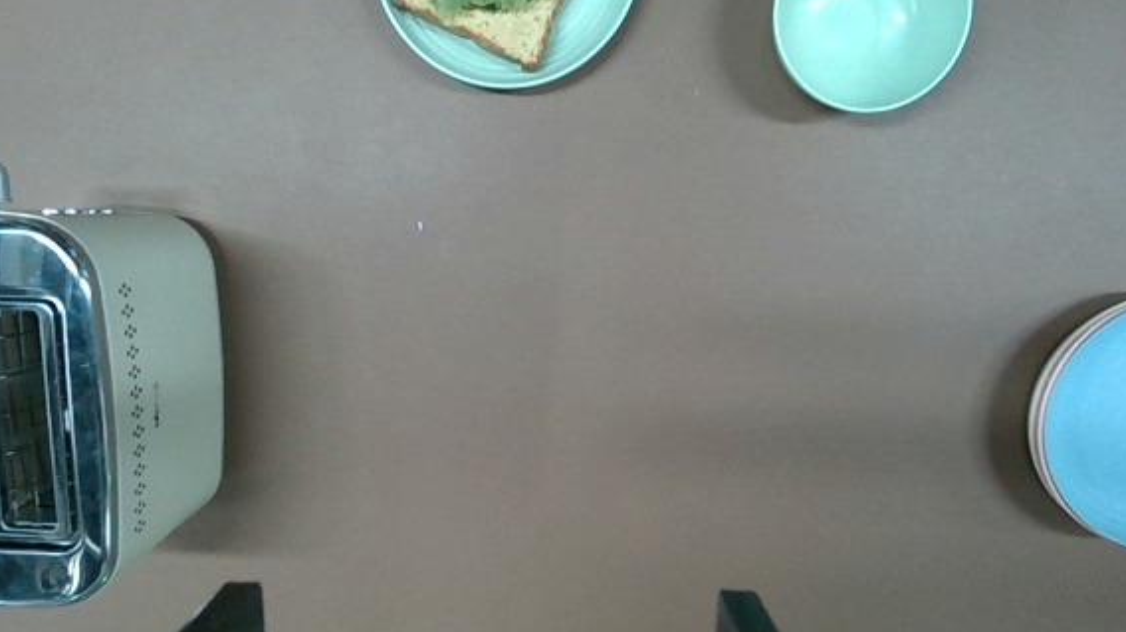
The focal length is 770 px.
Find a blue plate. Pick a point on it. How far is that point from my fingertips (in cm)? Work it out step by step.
Where the fingertips would meet: pixel (491, 631), depth ≈ 16.4 cm
Blue plate: pixel (1111, 432), depth ≈ 58.7 cm
Forward = object depth - fingertip depth = 58.7 - 16.4 = 42.3 cm
Right of the fingertips ≈ 45.1 cm
Down from the fingertips ≈ 0.8 cm
Total distance = √(forward² + right² + down²) = √(42.3² + 45.1² + 0.8²) = 61.8 cm
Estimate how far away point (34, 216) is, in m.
0.45
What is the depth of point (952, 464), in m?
0.62
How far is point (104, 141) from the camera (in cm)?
61.1
